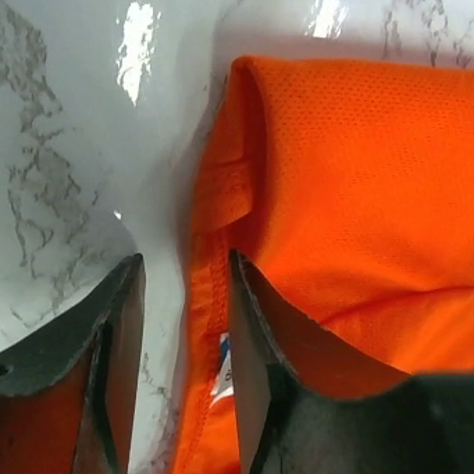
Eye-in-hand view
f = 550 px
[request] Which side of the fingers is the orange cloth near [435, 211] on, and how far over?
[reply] For the orange cloth near [435, 211]: 8 cm to the right.
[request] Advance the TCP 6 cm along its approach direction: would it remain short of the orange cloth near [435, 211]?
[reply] nope
